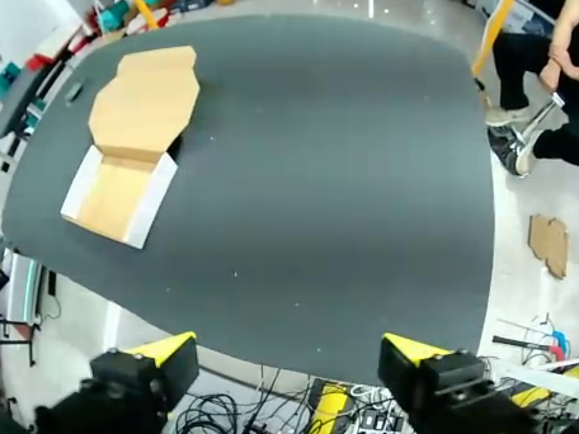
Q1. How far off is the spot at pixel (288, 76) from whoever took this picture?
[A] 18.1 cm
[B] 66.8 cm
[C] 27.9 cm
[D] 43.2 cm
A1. D

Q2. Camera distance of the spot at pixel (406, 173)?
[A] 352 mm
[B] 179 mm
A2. A

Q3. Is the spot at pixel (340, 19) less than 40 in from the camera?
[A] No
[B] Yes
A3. B

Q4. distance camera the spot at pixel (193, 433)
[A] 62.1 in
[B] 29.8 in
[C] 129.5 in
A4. B

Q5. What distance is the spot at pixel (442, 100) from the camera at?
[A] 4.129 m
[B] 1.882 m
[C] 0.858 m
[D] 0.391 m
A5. D

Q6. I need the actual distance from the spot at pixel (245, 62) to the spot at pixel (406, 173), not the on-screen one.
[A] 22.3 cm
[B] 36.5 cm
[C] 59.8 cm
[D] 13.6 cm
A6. B

